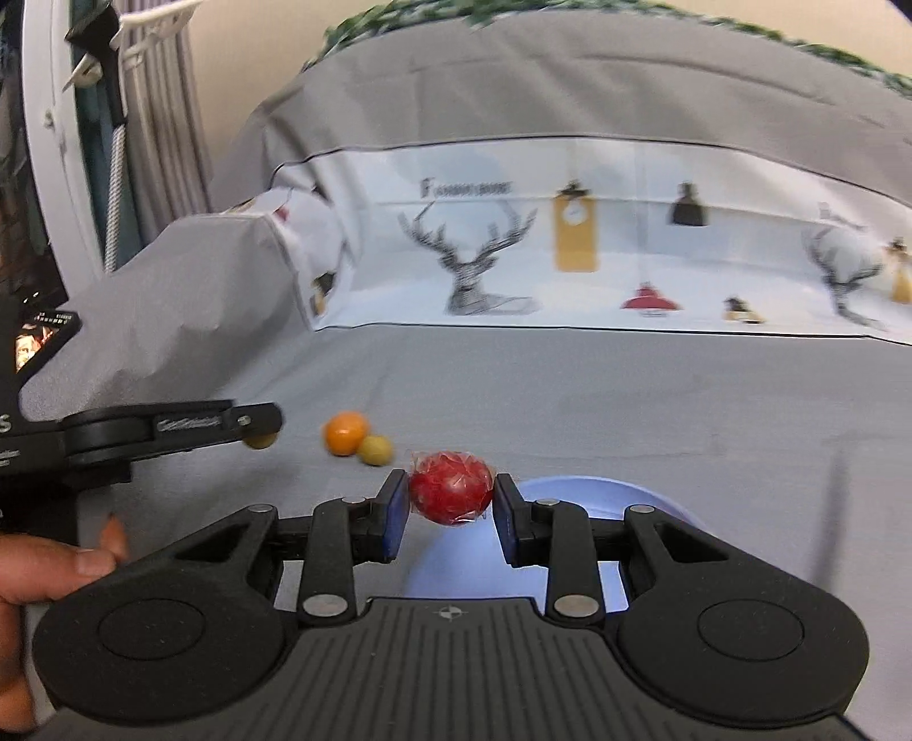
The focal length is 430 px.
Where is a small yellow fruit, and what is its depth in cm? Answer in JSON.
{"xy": [375, 449], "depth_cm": 34.4}
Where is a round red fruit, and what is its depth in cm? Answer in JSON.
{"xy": [452, 488], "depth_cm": 13.4}
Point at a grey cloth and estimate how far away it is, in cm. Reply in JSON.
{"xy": [627, 399], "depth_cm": 38.9}
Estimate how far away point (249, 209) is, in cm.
55.1
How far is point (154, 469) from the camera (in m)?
0.322
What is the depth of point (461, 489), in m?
0.134
